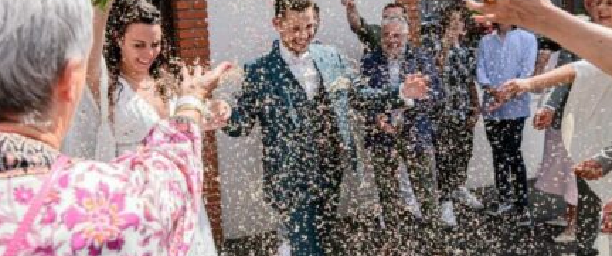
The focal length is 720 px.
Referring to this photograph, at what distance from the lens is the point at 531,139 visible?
8.76 m

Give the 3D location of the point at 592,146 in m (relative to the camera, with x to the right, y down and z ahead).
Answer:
(1.87, 0.12, 4.74)

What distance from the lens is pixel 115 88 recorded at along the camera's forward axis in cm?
315

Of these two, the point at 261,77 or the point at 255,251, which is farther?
the point at 255,251

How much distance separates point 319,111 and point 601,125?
1.84 metres

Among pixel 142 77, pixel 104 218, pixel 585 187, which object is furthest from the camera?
pixel 585 187

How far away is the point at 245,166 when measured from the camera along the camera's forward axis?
628cm

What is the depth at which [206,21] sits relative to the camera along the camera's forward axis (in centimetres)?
605

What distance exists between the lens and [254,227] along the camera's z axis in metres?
6.50

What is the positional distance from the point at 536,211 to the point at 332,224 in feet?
8.27

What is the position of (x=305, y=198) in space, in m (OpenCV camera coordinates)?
(0.00, 0.37, 3.70)

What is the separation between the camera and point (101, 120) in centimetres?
299

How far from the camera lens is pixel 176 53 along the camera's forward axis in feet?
19.9

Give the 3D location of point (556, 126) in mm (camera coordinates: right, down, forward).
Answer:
(2068, -9, 6001)

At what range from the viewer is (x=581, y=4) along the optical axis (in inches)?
370

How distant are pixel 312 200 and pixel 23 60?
2692 mm

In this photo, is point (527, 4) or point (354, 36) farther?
point (354, 36)

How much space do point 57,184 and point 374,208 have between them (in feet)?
19.9

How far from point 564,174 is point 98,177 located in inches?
235

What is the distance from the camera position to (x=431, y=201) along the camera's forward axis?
6003 mm

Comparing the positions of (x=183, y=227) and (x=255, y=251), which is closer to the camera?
(x=183, y=227)

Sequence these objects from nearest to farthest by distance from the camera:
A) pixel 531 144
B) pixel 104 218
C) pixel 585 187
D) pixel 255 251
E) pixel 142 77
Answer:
pixel 104 218, pixel 142 77, pixel 585 187, pixel 255 251, pixel 531 144

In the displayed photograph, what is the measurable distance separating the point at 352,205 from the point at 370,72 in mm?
1463
